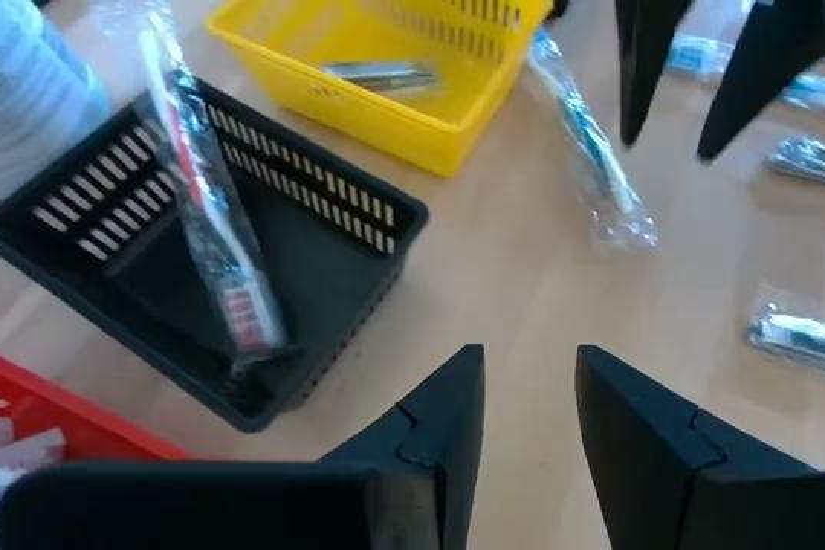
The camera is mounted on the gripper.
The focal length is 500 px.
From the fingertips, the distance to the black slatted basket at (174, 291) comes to 0.22 meters.
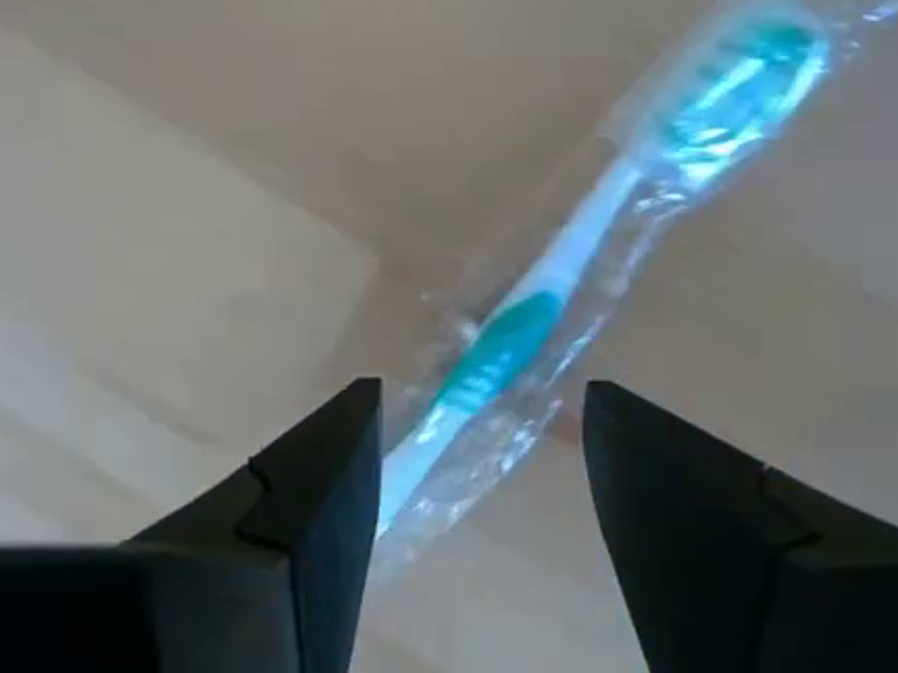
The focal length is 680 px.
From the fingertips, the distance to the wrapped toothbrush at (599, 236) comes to 0.05 meters.
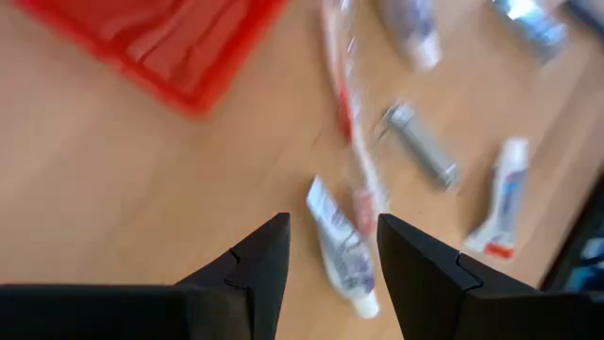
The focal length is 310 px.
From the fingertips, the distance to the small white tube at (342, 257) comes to 0.10 meters.
